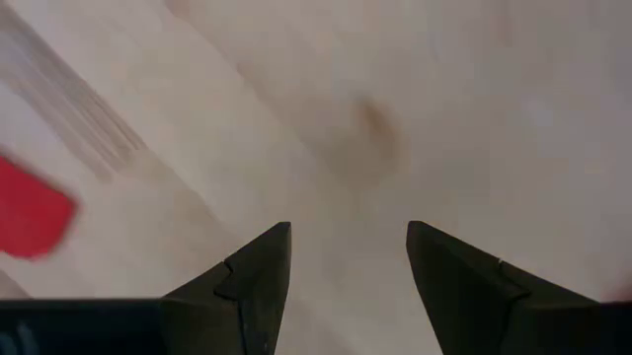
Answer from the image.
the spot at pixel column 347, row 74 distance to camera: 4.8 in
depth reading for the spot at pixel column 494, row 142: 4.9 in
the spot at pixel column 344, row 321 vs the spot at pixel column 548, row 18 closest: the spot at pixel column 548, row 18
